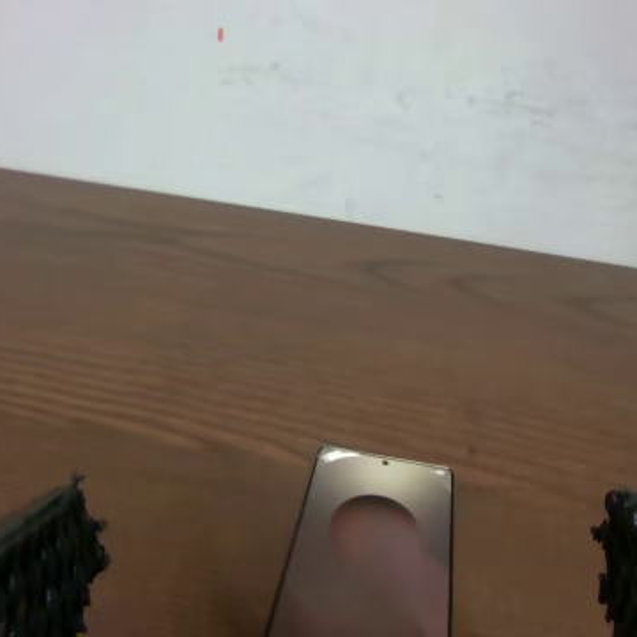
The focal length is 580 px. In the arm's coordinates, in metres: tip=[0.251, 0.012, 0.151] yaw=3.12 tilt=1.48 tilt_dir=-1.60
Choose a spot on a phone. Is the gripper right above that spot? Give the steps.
Phone: at (365, 586)
Where the gripper would land: below the picture
Error right in the picture ≈ 0.023 m
Error up in the picture ≈ 0.098 m
Picture right, in the arm's axes = (cos(yaw), sin(yaw)) = (cos(3.12), sin(3.12)) = (-1.000, 0.022)
Picture up, in the arm's axes = (-sin(yaw), cos(yaw)) = (-0.022, -1.000)
Move = error right × picture right + error up × picture up = 0.023 × (-1.000, 0.022) + 0.098 × (-0.022, -1.000) = (-0.025, -0.097) m
Goal = tip + move = (0.251, 0.012) + (-0.025, -0.097) = (0.226, -0.085) m
Distance to move = √((-0.025)² + (-0.097)²) = 0.100 m
Lined up (within 0.02 m)? 0.100 ≥ 0.02, so no
